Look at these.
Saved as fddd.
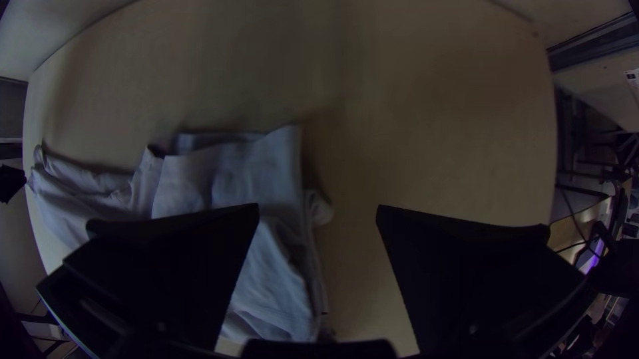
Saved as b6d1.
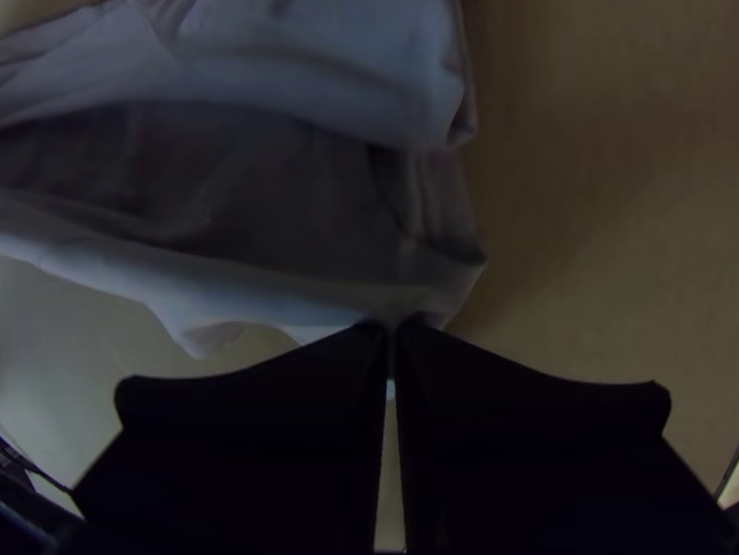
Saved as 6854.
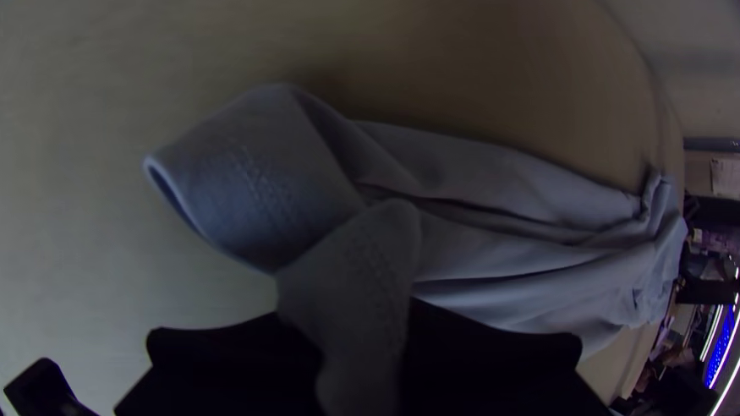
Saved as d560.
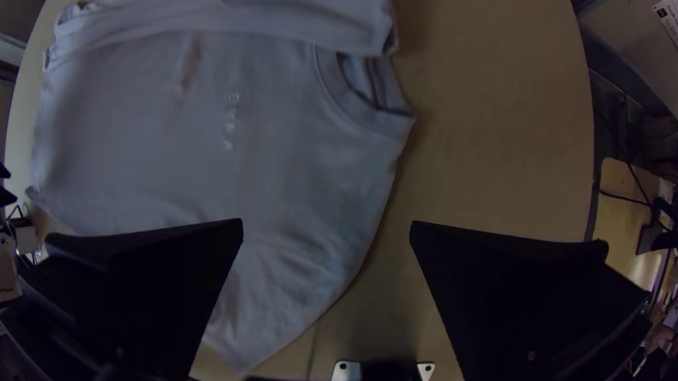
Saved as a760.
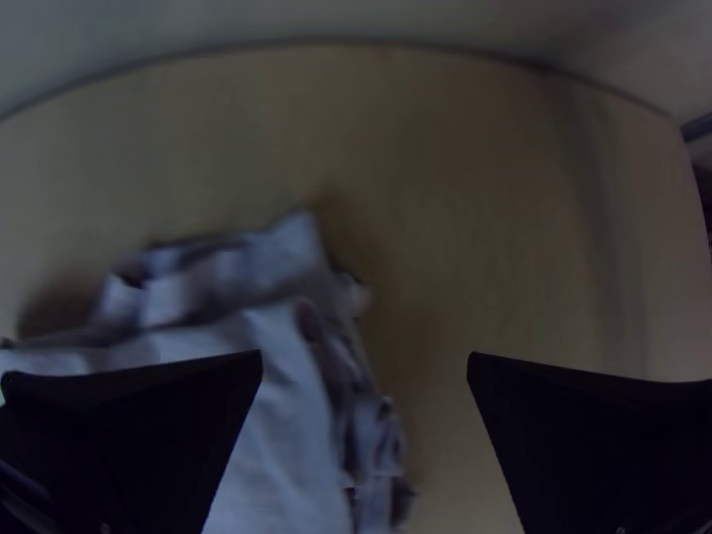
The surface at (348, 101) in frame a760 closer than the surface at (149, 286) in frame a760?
No.
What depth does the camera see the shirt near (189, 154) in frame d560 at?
Around 23.4 centimeters.
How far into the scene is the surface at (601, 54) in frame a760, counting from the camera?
That's 28.8 centimeters.
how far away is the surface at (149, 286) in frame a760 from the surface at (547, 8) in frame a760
~42.4 centimeters
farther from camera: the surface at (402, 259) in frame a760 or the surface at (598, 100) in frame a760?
The surface at (598, 100) in frame a760.
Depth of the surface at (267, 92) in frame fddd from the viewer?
The camera is 18.2 centimeters from the surface at (267, 92) in frame fddd.
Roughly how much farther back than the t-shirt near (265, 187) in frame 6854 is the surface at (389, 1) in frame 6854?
3.8 centimeters behind.
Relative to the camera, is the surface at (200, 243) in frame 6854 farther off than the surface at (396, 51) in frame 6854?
No.
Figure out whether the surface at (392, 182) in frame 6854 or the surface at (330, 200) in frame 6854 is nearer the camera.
The closer one is the surface at (330, 200) in frame 6854.
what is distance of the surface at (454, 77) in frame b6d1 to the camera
14.8 centimeters or so.
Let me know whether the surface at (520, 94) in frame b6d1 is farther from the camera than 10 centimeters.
Yes.
